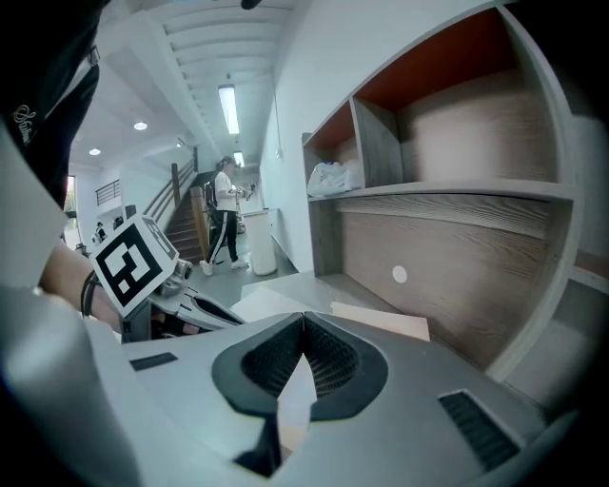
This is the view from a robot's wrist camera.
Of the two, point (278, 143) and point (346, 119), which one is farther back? point (278, 143)
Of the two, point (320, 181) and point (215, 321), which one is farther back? point (320, 181)
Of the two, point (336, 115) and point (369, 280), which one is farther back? point (369, 280)
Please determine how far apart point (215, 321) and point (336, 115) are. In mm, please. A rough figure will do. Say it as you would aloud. four hundred seventy millimetres
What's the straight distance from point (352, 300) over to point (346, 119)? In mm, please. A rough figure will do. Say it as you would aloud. five hundred forty-four millimetres
